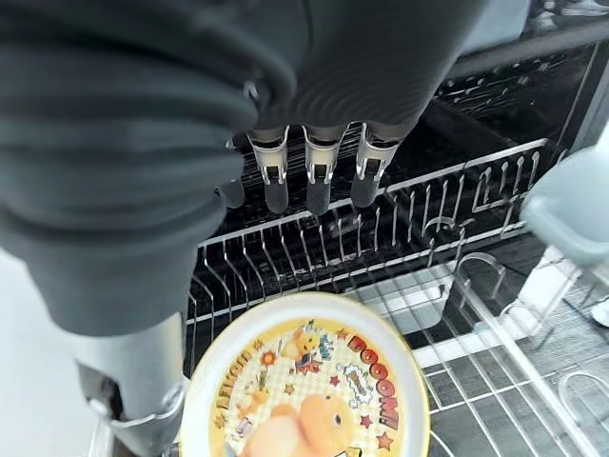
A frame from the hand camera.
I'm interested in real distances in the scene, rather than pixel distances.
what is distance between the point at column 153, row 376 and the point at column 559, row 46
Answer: 0.339 m
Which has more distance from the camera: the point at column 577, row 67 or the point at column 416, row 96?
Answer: the point at column 577, row 67
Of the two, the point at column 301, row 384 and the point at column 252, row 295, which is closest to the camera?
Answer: the point at column 301, row 384
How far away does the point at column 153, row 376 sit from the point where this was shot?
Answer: 0.067 m
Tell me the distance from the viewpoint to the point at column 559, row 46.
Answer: 0.227 m
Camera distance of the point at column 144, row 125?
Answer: 0.046 m
